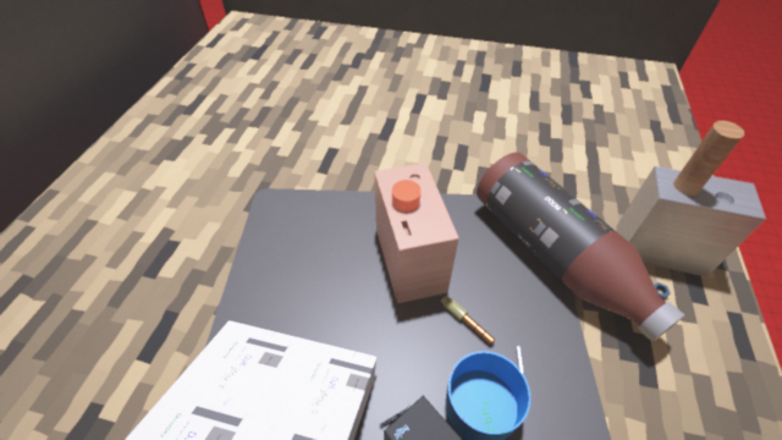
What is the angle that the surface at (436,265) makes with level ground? roughly 90°
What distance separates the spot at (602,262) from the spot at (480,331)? roughly 107 millimetres
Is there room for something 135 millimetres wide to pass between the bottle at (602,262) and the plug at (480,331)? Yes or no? no
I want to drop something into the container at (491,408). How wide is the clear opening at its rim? roughly 52 millimetres
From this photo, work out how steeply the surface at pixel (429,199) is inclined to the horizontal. roughly 0°
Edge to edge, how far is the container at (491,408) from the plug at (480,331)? roughly 21 millimetres
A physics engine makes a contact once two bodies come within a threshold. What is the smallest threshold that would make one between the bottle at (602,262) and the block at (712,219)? roughly 19 millimetres
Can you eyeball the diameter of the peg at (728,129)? roughly 19 millimetres
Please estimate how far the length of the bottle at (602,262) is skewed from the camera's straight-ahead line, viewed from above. roughly 32°
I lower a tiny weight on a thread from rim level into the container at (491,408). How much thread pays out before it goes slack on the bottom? roughly 30 millimetres
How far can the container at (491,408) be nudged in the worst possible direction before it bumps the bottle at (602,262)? roughly 89 millimetres
